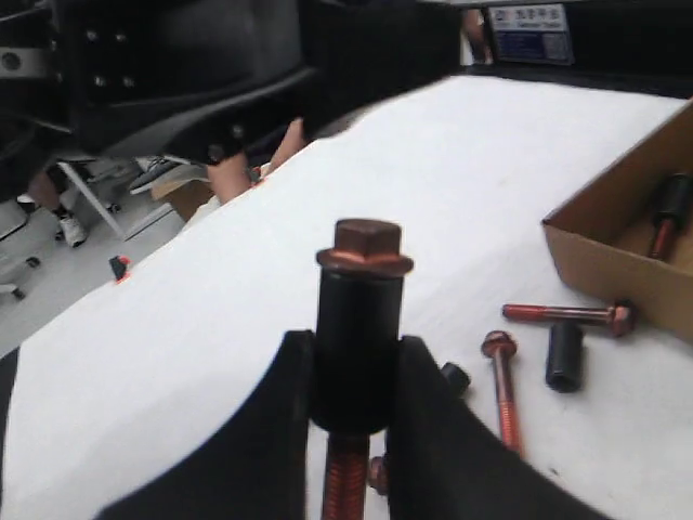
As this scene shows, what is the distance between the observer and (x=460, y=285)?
1.253ft

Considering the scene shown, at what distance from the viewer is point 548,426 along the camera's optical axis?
0.898ft

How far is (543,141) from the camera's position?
1.576 feet

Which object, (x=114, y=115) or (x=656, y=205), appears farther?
(x=656, y=205)

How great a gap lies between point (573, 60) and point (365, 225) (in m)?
0.606

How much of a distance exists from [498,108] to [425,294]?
270mm

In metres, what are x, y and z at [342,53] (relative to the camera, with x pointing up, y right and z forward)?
(0.049, -0.002, 0.142)

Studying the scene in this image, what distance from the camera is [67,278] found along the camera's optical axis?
317.1cm

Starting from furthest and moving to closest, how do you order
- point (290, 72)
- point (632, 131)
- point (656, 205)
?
point (632, 131) → point (656, 205) → point (290, 72)

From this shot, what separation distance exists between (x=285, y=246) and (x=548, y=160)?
0.260 metres

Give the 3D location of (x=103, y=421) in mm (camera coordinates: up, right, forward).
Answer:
(-153, -205, 443)

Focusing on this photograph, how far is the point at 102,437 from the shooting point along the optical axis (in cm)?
42.7

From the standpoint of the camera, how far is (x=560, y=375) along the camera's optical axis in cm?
27.9

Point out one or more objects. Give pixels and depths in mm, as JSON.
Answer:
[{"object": "cardboard box", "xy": [606, 265], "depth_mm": 297}, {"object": "black sleeve", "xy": [357, 347], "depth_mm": 110}, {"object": "loose sleeve", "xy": [563, 355], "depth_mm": 285}, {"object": "copper bolt", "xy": [365, 247], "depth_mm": 111}, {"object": "white cloth", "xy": [218, 359], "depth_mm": 440}]

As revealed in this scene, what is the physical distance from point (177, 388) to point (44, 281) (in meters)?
3.359

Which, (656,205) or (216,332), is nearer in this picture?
(656,205)

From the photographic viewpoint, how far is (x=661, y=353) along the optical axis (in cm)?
27.7

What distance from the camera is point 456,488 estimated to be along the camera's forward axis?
0.218 feet
